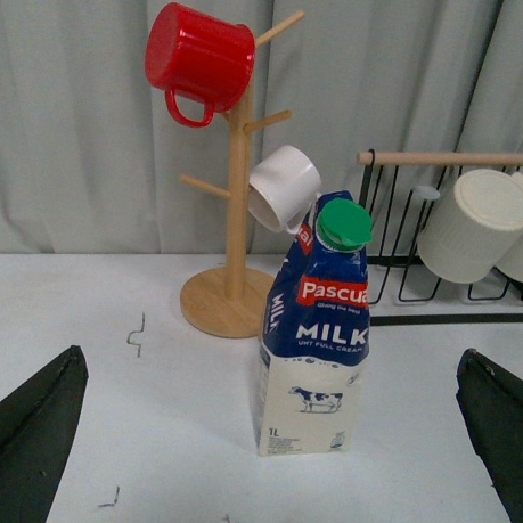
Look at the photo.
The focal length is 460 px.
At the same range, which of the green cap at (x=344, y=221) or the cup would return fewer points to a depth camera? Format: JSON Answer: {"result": "the green cap"}
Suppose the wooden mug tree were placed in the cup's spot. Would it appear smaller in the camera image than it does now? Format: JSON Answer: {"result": "no"}
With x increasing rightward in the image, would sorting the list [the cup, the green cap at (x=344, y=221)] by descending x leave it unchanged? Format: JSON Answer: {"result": "no"}
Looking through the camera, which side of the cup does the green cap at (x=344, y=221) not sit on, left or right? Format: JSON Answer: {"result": "left"}
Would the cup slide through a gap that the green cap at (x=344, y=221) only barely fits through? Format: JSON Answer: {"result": "no"}
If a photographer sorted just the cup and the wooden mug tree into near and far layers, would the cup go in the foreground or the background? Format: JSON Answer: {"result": "the foreground"}
